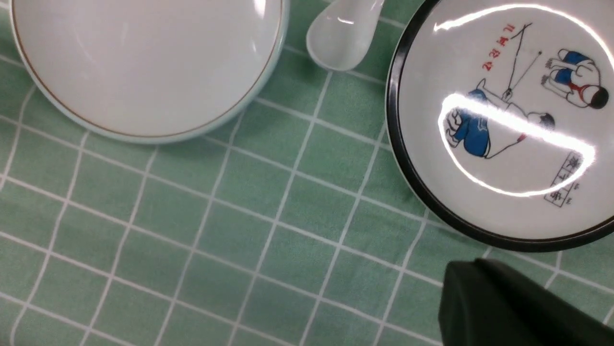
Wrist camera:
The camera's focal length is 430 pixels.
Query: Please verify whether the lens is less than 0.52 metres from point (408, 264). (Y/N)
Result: Y
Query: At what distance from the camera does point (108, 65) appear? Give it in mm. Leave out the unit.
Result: 293
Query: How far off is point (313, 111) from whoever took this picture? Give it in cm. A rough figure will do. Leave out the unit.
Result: 30
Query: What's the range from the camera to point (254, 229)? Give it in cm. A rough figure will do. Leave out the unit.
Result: 31
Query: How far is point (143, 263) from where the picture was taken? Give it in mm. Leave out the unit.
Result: 309
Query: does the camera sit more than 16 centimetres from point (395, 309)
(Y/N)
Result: Y
